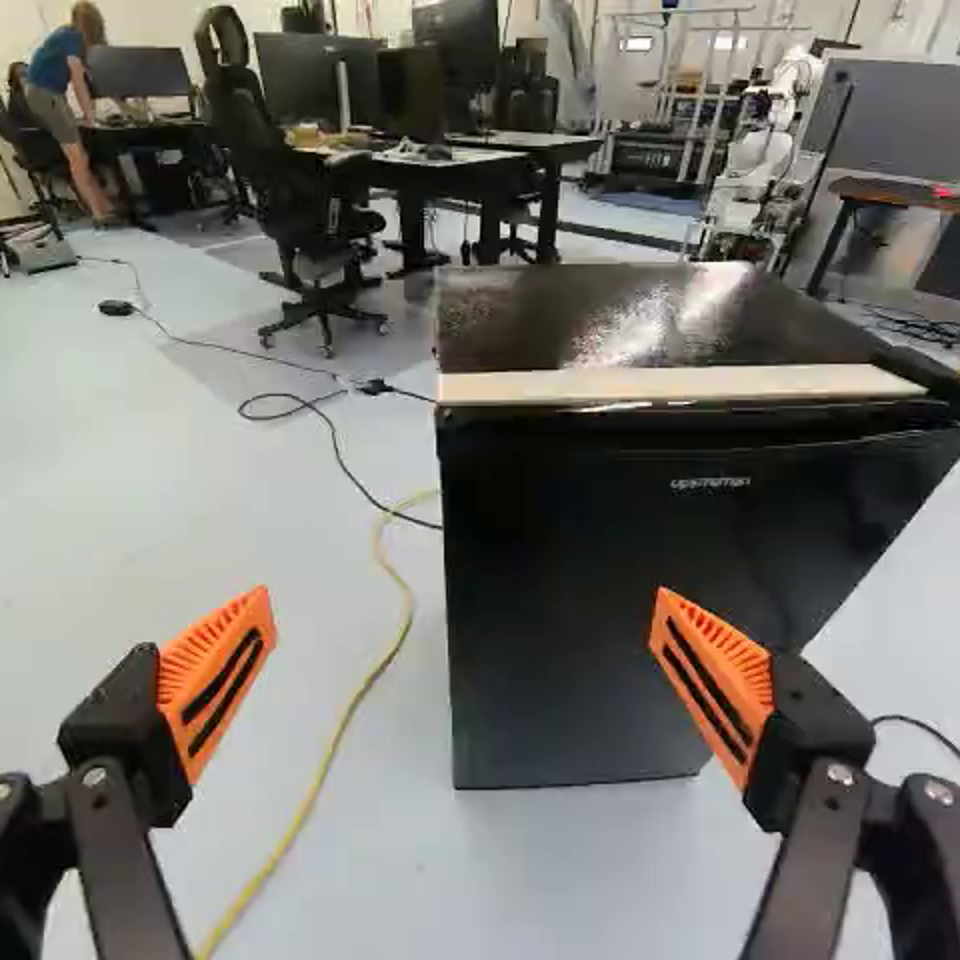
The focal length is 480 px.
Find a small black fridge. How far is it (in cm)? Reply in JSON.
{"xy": [687, 429], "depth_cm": 39.0}
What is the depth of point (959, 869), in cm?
8.4
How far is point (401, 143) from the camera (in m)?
1.932
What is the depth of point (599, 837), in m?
0.819
